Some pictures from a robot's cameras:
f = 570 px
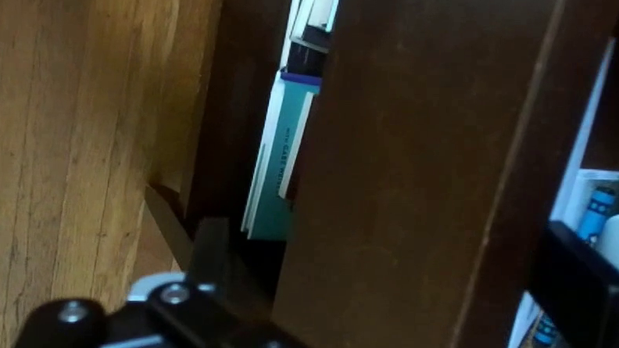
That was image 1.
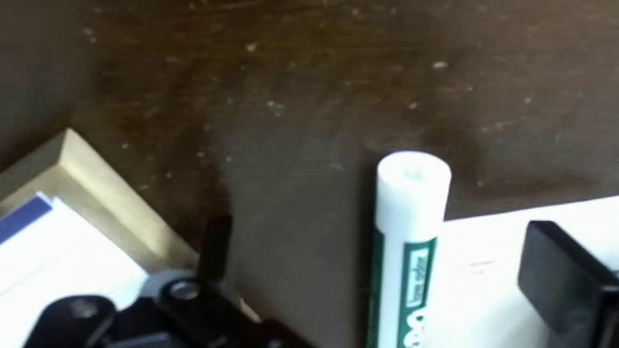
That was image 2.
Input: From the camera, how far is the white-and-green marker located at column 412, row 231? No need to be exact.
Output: ~0.16 m
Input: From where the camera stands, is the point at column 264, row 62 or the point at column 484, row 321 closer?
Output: the point at column 264, row 62
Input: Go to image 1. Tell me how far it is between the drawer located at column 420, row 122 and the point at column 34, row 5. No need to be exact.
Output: ~0.61 m
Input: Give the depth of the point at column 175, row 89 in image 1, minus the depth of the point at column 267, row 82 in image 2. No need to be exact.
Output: 0.59 m
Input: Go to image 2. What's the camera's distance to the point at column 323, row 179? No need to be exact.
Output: ~0.16 m
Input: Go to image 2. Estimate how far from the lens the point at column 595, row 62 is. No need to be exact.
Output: ~0.16 m
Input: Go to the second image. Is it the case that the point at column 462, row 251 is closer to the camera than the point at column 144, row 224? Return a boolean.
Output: false
